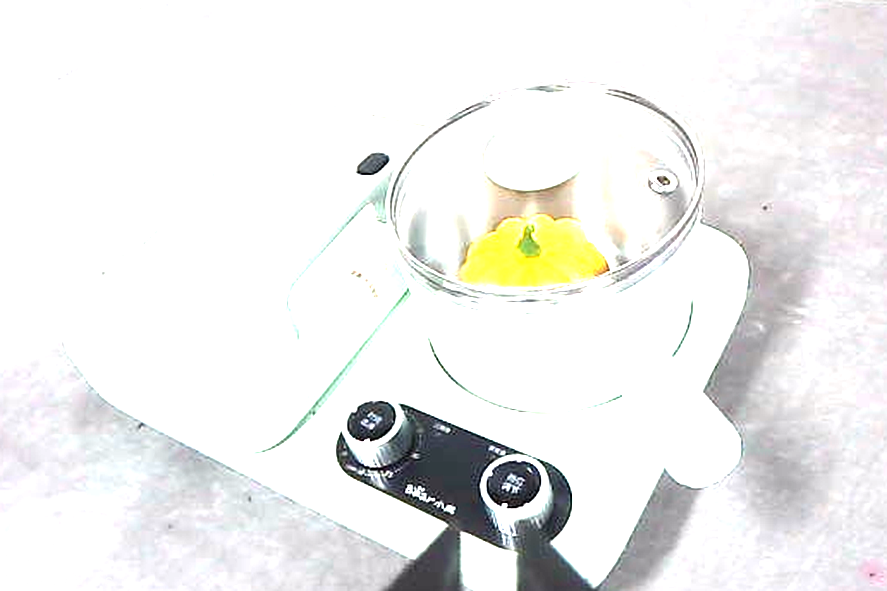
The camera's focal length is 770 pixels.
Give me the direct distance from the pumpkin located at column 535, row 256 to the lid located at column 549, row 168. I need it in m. 0.056 metres
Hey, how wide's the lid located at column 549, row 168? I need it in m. 0.098 metres
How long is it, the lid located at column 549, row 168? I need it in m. 0.146 metres
